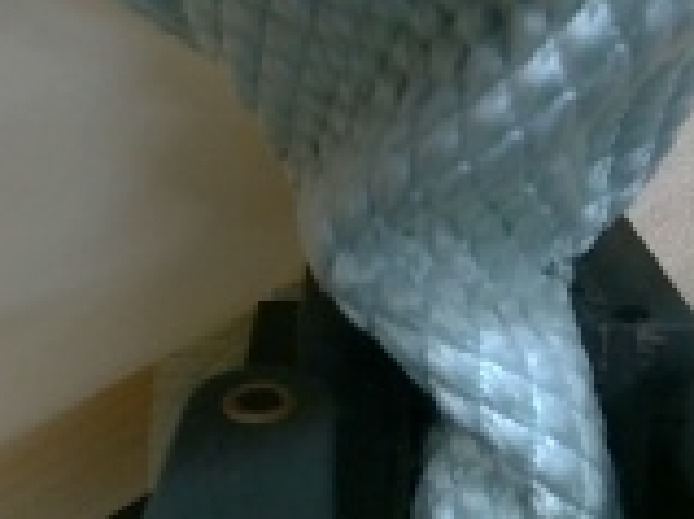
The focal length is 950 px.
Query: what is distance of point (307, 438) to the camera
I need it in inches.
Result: 2.7
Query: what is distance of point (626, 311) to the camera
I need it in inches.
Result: 3.2
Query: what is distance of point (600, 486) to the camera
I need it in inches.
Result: 2.9
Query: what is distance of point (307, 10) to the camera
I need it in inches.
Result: 2.7
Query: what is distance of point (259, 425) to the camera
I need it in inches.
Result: 2.8
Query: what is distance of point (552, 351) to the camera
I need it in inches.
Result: 3.0
